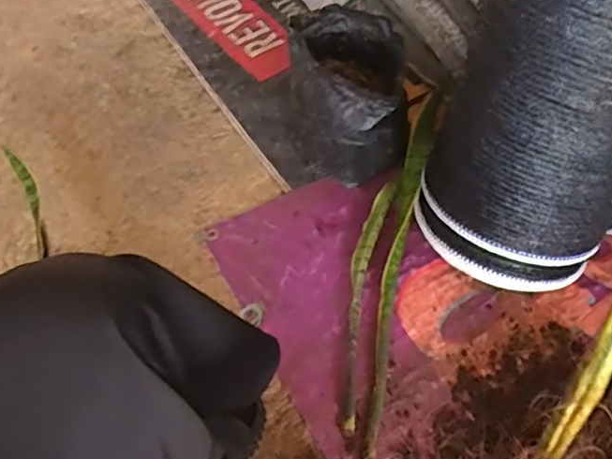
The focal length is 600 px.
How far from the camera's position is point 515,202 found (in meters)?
0.68

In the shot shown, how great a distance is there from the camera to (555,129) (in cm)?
62.0

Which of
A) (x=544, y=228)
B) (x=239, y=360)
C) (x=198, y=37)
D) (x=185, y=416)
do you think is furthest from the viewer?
(x=198, y=37)

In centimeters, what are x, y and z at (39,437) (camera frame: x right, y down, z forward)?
(-13.7, 10.8, 33.9)

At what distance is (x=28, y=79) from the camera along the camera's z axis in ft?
3.62

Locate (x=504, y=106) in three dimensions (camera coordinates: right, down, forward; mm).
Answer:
(220, -137, 644)

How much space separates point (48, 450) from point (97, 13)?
40.68 inches

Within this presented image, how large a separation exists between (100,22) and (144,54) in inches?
5.39

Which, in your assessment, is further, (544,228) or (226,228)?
(226,228)

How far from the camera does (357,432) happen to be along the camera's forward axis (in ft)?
2.40

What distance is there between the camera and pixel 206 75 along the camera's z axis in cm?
108.5

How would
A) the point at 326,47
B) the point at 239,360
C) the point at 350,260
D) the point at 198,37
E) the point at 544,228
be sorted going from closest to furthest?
the point at 239,360, the point at 544,228, the point at 350,260, the point at 326,47, the point at 198,37

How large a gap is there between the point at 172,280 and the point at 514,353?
20.01 inches

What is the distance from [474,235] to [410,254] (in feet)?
0.51

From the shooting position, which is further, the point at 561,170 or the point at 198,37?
the point at 198,37

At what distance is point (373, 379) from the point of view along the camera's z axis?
76.6 cm

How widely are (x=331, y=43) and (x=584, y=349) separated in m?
0.59

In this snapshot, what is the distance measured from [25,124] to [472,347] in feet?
2.53

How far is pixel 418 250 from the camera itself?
0.88 meters

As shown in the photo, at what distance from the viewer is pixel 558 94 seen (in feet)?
1.97

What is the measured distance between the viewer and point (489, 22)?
2.153 feet

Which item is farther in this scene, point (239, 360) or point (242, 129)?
point (242, 129)

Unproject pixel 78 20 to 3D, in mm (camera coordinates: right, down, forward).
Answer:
(-421, -393, 1195)
